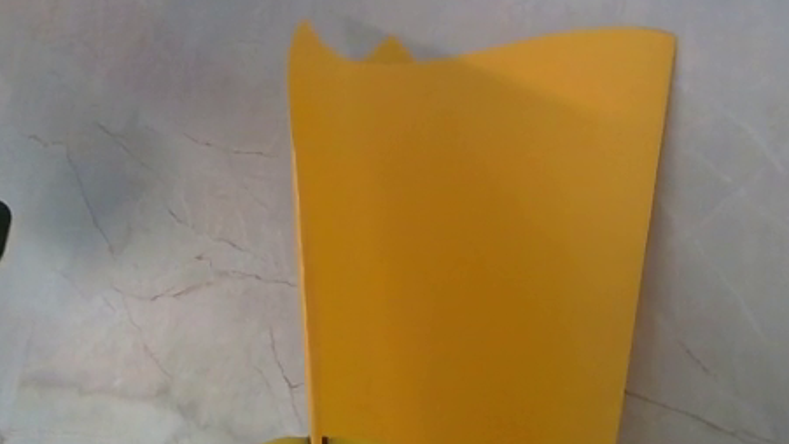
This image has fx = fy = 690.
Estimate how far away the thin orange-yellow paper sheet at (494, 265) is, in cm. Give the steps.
Physical size ~ 6.4 cm
Opposite edges: (300, 237), (638, 287)
Size in pixels = sqrt((638 - 300)**2 + (287 - 237)**2) = 342 px
Depth = focal length * physical size / size in pixels = 690 * 6.4 / 342 = 12.9 cm
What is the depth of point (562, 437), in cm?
11.8
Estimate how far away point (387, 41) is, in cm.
17.8
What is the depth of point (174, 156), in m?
0.211
